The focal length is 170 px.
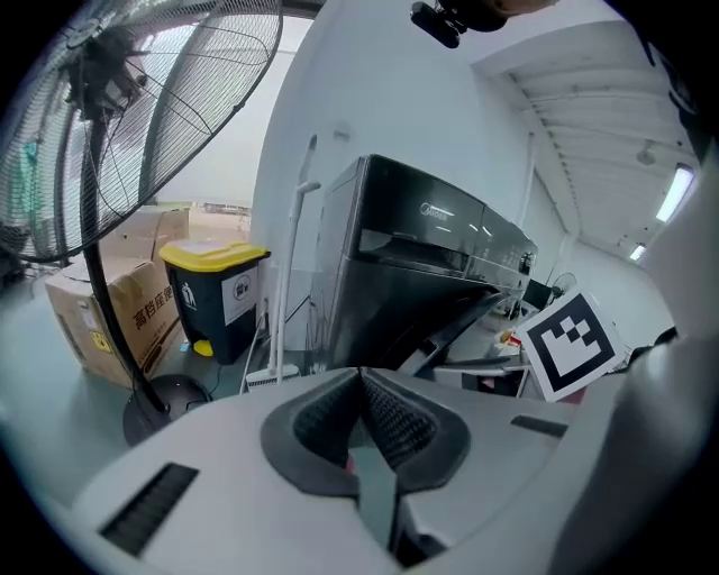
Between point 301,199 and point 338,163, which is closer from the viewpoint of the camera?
point 301,199

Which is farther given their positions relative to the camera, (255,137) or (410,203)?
(255,137)

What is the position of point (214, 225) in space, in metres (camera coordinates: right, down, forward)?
(-1.010, -0.405, 0.942)

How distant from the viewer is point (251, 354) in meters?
0.714

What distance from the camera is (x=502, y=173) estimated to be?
45.09 inches

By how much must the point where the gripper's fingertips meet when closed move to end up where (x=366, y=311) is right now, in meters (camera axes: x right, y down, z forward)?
(0.005, -0.009, 0.146)

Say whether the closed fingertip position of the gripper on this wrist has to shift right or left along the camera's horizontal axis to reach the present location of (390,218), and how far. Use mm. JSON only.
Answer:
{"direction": "right", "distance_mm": 33}

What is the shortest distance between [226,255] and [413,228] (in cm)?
71.8

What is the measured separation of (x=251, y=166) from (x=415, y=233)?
125.0 cm

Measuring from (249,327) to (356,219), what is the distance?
94.6 centimetres

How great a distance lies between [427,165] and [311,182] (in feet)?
3.330

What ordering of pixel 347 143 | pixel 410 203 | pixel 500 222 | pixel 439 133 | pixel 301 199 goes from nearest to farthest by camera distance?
pixel 410 203 < pixel 500 222 < pixel 301 199 < pixel 347 143 < pixel 439 133

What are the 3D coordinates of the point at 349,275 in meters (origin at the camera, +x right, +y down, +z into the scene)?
(-0.012, -0.010, 0.229)

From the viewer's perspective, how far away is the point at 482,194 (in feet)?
3.824

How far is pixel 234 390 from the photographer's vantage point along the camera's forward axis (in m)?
0.614

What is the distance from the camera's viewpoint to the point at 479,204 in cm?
23.4

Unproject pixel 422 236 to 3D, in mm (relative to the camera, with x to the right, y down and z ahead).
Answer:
(92, -66, 228)

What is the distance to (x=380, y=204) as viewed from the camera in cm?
20.2

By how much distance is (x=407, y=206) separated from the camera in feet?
0.685

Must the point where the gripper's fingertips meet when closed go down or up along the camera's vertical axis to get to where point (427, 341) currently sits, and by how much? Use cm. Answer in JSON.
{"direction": "down", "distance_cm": 2.3}

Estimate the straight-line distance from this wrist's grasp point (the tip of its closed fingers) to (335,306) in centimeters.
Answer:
14.9

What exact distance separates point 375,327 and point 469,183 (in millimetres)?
1456

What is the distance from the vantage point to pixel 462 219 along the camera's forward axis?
0.234 m

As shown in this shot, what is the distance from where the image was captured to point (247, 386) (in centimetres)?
60.8

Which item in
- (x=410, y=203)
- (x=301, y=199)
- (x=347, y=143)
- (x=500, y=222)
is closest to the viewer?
(x=410, y=203)

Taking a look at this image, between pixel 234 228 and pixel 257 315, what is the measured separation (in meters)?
0.628

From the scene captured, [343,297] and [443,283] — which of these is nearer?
[343,297]
